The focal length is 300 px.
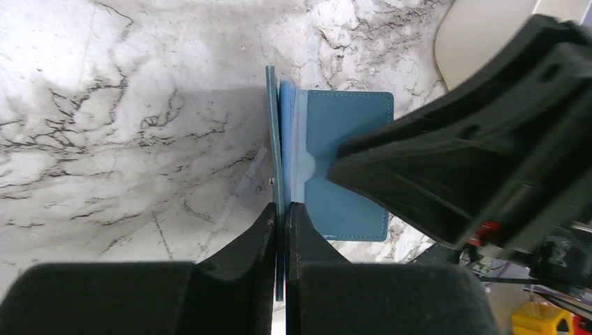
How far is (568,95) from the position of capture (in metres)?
0.102

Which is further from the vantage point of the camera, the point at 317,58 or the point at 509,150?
the point at 317,58

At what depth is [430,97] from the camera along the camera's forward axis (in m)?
0.308

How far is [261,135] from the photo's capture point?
0.196 metres

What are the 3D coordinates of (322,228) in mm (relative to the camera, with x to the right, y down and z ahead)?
(16, 39, 208)

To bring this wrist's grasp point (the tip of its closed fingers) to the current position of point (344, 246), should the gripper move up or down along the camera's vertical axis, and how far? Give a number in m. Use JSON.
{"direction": "down", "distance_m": 0.048}

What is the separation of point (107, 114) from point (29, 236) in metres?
0.064

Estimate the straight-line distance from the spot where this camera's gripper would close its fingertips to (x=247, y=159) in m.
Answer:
0.057

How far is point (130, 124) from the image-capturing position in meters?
0.149

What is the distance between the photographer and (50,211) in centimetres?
13.6

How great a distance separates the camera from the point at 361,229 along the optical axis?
0.677 feet

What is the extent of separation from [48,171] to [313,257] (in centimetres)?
12.9

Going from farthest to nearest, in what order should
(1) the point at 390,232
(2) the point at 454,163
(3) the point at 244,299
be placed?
(1) the point at 390,232 > (2) the point at 454,163 > (3) the point at 244,299

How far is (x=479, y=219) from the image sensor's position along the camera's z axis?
0.138 meters

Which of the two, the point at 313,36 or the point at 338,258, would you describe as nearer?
the point at 338,258

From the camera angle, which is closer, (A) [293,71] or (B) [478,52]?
(A) [293,71]

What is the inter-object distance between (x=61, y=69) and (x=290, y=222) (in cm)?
11.8

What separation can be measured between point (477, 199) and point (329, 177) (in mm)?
78

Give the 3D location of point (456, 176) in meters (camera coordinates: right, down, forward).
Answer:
(0.077, 0.002, 0.146)

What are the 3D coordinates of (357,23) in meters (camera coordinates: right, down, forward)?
(0.044, -0.112, 0.227)

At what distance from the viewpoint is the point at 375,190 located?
0.569ft

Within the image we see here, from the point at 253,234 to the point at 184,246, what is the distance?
98 millimetres

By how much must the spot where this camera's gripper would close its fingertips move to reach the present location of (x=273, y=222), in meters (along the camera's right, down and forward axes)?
(-0.002, 0.001, -0.036)

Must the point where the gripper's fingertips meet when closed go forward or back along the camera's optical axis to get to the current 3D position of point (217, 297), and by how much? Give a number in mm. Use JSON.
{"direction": "back", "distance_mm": 106}

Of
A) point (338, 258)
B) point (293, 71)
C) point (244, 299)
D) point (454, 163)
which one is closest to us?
point (244, 299)

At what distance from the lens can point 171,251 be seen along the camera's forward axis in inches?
6.87

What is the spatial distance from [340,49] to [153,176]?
0.155 meters
